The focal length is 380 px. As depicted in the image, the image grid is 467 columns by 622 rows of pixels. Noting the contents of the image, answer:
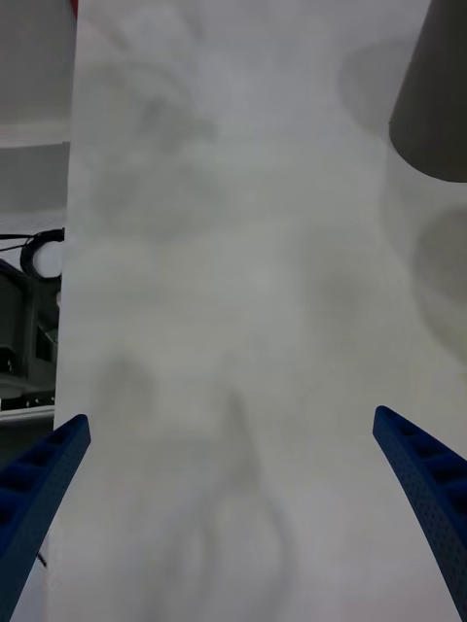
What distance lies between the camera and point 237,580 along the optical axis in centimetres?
30.3

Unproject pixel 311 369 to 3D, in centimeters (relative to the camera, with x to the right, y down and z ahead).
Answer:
(8.0, 5.5, 37.4)

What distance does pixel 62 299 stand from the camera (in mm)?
395

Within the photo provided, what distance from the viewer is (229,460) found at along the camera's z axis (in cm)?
33.8

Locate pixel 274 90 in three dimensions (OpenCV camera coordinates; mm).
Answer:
(62, -308, 522)

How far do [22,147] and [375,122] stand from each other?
1.224m

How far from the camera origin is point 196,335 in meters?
0.382

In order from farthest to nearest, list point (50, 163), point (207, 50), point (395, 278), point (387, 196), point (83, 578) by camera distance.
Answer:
point (50, 163) > point (207, 50) > point (387, 196) > point (395, 278) > point (83, 578)

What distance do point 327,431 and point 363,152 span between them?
35.2cm

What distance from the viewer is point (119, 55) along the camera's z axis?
538mm

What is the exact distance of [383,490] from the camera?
33.5 centimetres

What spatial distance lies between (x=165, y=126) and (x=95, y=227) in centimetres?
17.1

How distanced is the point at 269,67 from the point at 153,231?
31.7cm

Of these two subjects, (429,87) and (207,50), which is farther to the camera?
(207,50)

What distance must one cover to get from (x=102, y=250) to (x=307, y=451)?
0.295 m

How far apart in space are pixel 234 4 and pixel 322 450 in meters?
0.662

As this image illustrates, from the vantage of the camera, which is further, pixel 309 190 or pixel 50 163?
pixel 50 163

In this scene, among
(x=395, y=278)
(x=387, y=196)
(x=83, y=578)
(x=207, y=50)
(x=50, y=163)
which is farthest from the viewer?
(x=50, y=163)

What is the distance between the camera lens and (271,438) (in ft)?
1.139

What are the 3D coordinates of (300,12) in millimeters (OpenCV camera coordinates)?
(110, -473, 590)

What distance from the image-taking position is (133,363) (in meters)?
0.369

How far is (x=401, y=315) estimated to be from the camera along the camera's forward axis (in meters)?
0.400

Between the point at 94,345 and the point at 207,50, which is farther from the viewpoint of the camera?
the point at 207,50
